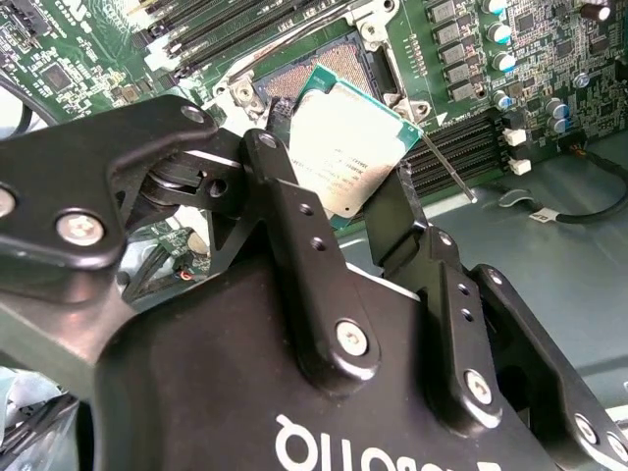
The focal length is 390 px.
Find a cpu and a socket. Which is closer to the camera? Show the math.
Cpu: at (352, 146), depth ≈ 14.7 cm
Socket: at (349, 62), depth ≈ 19.7 cm
Comparison: 14.7 < 19.7
Answer: cpu
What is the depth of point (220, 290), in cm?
7.1
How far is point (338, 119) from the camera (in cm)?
14.0
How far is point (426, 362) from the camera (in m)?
0.08
